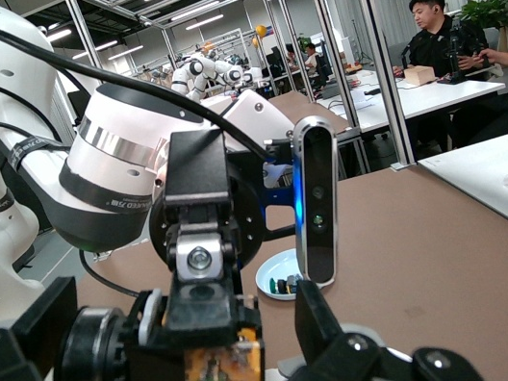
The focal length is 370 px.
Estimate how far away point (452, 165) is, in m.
1.136
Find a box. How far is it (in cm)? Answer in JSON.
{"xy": [418, 75], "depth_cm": 240.4}
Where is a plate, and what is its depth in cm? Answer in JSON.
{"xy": [281, 266], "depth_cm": 89.6}
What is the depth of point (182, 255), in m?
0.148
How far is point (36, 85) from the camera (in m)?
0.434
